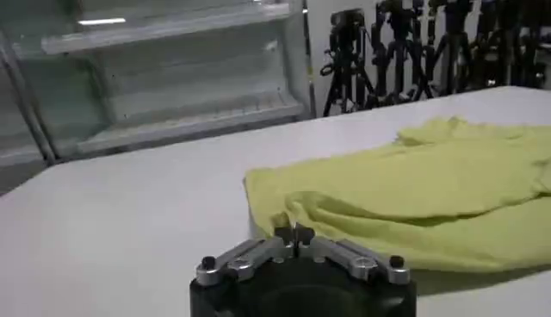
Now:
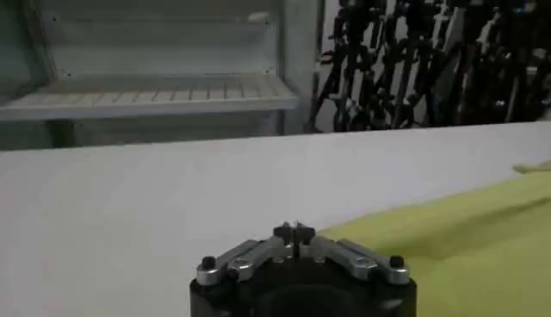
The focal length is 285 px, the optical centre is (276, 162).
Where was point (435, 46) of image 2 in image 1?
[426, 43]
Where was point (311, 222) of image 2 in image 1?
[286, 163]
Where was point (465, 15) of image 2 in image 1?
[445, 12]
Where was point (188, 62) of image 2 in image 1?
[214, 91]
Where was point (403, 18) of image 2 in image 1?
[387, 25]
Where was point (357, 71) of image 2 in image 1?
[353, 75]
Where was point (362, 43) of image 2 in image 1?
[353, 52]
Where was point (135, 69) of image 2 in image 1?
[173, 103]
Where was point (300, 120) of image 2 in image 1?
hidden
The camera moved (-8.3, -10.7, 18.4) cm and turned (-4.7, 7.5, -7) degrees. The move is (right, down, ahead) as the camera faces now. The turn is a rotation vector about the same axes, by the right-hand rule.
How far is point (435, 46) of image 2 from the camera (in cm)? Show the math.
Same point in image 1: (426, 43)
Lens distortion: small
With the camera's turn undone = (426, 43) rotated by (4.7, -7.5, 7) degrees = (400, 40)
Parallax in x = 400 - 435 = -35 px
Pixels from centre = 400 - 276 = 124 px
Depth = (focal length * move right - pixels from centre * move ahead) / parallax = (285 * (-8.3) - 124 * 18.4) / (-35) = (-2365.5 - 2281.6) / (-35) = -4647.1 / (-35) = 132.8 cm
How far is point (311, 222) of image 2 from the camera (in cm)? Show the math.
Same point in image 1: (286, 163)
Lens distortion: small
With the camera's turn undone = (286, 163) rotated by (4.7, -7.5, 7) degrees = (250, 138)
Parallax in y = 138 - 222 = -84 px
Pixels from centre = 138 - 162 = -24 px
Depth = (focal length * move down - pixels from centre * move ahead) / parallax = (285 * (-10.7) - (-24) * 18.4) / (-84) = (-3049.5 - (-441.6)) / (-84) = -2607.9 / (-84) = 31.0 cm
